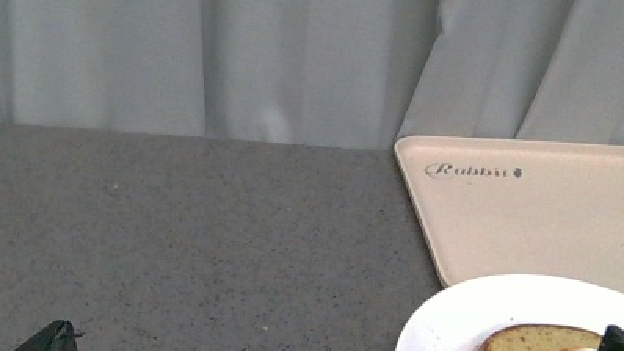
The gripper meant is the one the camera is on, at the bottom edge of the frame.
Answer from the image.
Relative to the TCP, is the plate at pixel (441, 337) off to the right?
yes
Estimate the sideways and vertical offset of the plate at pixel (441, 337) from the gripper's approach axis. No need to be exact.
97 millimetres right; 190 millimetres down
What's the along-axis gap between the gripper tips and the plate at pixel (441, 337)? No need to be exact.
228 millimetres
